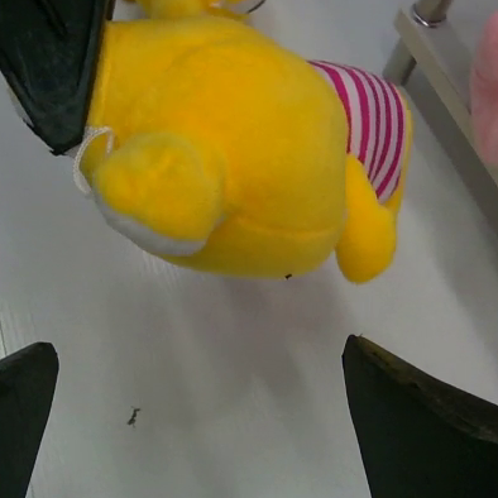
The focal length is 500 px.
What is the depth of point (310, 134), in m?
0.166
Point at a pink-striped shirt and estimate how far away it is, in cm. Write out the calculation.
Pixel: (372, 99)
Opposite edges: (350, 67), (398, 184)
Size in pixels = √((398 - 350)² + (184 - 67)²) = 126 px
Physical size ≈ 6.0 cm
Depth = focal length · physical size / size in pixels = 500 · 6.0 / 126 = 23.8 cm
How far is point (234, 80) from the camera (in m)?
0.161
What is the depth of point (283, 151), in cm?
16.2
